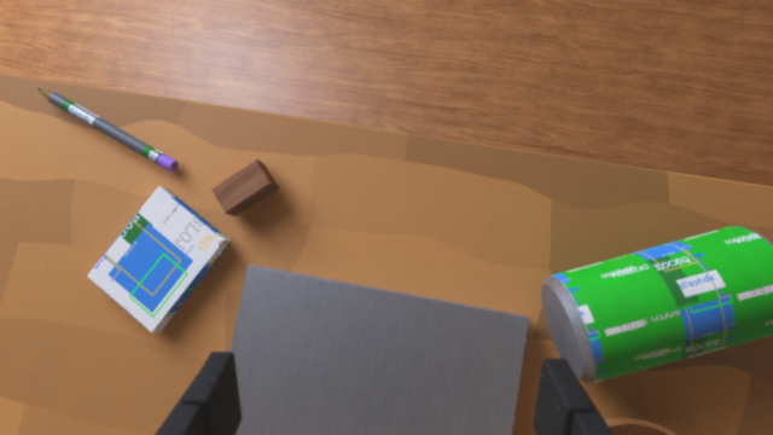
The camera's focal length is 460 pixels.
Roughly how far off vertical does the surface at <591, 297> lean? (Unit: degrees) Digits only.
57
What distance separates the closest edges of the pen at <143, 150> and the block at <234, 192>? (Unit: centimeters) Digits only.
4.0
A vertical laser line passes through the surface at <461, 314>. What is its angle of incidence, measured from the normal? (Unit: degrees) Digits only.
0
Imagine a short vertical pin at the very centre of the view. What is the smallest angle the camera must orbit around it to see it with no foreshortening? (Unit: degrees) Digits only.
82
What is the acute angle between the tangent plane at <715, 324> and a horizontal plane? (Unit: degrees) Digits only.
21
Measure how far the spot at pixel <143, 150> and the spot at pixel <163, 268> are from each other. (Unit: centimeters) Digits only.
9.0
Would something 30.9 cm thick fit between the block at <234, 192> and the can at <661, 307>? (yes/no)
no
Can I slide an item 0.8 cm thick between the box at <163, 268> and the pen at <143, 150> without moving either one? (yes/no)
yes
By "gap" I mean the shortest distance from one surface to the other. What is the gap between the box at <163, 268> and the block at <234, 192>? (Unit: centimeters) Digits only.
1.6
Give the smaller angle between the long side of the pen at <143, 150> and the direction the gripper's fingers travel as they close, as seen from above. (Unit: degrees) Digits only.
28
